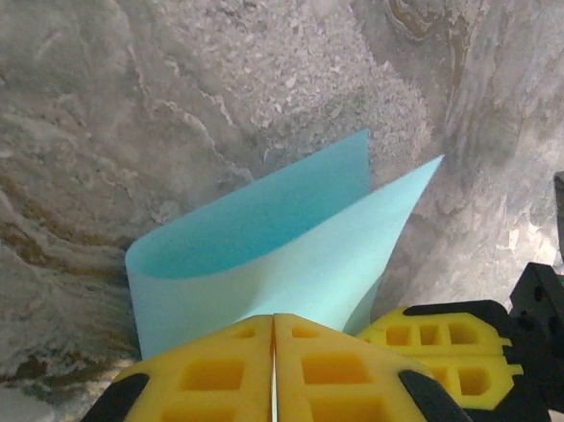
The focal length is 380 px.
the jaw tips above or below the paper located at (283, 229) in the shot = Below.
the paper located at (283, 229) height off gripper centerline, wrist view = 1cm up.
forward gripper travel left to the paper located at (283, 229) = 3cm.
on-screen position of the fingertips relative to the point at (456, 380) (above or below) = Above.
